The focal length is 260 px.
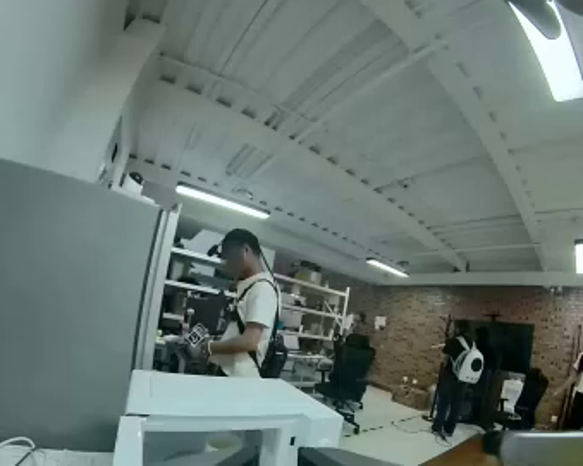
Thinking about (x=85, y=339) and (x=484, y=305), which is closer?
(x=85, y=339)

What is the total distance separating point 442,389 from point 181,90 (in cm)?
450.7

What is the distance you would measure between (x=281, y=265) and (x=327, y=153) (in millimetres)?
2228

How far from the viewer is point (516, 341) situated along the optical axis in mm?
3022

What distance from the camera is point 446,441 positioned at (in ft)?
7.433

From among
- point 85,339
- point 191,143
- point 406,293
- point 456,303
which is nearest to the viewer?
point 85,339

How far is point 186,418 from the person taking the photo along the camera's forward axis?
13.66 inches

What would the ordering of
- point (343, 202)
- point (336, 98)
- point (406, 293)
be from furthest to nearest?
point (406, 293), point (343, 202), point (336, 98)

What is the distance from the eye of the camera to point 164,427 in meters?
0.326

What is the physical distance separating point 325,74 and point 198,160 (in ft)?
6.005

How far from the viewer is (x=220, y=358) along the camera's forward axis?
1.172m

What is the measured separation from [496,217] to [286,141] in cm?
255.7

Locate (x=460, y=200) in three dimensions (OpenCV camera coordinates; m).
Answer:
(1.870, -0.456, 2.741)

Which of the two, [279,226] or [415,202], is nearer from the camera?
[415,202]

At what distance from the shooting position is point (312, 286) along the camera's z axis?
3.969 metres

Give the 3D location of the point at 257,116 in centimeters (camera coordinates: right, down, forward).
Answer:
(-28.9, -102.6, 230.3)

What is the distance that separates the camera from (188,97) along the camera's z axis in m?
2.104

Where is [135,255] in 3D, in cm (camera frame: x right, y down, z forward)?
(-45.4, 4.4, 69.8)

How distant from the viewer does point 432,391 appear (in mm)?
3505

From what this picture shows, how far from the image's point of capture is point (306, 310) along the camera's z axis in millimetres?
3950

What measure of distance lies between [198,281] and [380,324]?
3535 mm

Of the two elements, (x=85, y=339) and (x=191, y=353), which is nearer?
(x=85, y=339)

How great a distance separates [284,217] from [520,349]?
418.5 cm
